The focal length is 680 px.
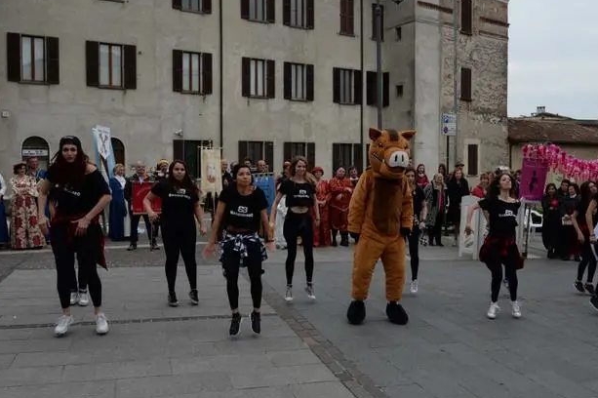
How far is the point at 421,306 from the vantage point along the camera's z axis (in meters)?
8.75

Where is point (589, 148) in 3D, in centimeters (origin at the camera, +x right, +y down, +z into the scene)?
(2037, -352, 4615)

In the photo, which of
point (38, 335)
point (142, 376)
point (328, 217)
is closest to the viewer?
point (142, 376)

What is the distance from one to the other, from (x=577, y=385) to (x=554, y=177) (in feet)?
67.3

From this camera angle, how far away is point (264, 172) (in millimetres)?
19454

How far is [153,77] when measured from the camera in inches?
1082

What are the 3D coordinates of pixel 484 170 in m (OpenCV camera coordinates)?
(10.08, -1.57, 36.17)

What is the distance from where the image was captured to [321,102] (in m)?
31.9

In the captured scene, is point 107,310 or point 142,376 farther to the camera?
point 107,310

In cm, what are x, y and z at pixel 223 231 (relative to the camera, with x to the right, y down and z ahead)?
(-80, 35, 732)

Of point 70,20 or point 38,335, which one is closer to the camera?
point 38,335

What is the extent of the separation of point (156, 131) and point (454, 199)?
571 inches

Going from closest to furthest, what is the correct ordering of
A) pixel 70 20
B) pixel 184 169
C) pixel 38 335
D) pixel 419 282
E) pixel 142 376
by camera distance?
pixel 142 376 → pixel 38 335 → pixel 184 169 → pixel 419 282 → pixel 70 20

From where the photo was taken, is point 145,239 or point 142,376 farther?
point 145,239

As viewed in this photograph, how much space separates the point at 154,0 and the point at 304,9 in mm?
7180

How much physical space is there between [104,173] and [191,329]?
11.2 meters

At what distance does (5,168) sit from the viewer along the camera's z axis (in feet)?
81.2

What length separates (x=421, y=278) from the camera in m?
11.2

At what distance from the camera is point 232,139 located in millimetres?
29344

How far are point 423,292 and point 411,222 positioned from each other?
2242mm

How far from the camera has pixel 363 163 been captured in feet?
110

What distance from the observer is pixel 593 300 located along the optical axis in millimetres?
8438

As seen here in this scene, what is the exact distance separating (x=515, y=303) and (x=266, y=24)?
79.4ft
